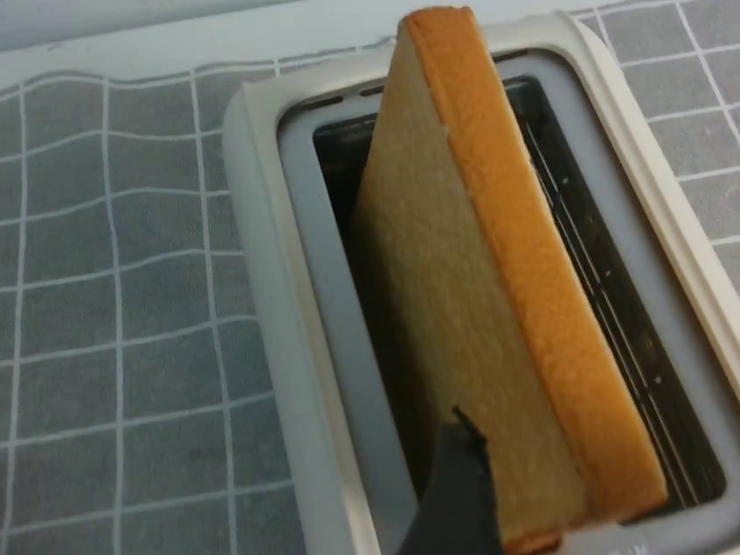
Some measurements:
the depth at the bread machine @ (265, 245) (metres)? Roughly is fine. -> 0.21 metres
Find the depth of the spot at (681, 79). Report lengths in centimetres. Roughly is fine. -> 46 centimetres
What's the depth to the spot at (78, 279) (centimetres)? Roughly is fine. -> 38 centimetres
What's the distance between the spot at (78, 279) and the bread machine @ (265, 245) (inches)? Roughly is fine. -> 8 inches
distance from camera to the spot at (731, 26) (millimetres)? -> 483 millimetres
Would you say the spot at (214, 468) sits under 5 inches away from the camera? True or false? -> false
